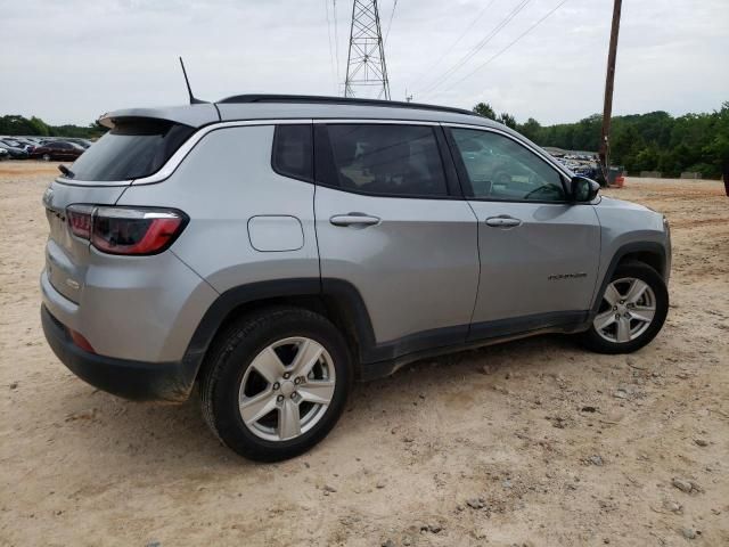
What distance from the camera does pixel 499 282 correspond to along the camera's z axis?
3545 millimetres

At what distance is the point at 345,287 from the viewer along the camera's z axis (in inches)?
117

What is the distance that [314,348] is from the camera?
2.93 metres

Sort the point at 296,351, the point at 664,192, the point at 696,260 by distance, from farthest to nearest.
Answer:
the point at 664,192 → the point at 696,260 → the point at 296,351

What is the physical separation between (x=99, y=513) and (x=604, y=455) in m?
2.44

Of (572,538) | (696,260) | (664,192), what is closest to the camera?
(572,538)

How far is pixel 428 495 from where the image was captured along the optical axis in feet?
8.94

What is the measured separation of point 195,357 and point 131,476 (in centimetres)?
75

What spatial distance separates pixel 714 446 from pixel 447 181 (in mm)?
2004

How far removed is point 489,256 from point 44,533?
2.58 metres

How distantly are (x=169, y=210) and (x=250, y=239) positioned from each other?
0.37 meters

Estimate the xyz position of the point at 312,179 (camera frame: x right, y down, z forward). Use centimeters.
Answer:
(-26, -47, 294)

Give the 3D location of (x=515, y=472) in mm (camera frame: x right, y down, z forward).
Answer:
(741, 975, 2898)

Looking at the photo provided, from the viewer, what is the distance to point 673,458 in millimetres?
2992

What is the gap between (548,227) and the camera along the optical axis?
372 cm

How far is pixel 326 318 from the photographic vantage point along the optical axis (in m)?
3.04

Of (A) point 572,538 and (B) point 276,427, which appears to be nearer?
(A) point 572,538

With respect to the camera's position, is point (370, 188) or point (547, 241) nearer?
point (370, 188)

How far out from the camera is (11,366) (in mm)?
4199

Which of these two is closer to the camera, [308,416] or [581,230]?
[308,416]

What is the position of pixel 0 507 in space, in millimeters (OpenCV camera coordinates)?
(-1620, 1042, 2629)

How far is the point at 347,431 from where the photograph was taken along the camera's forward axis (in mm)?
3314

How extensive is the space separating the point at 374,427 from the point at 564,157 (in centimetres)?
3645
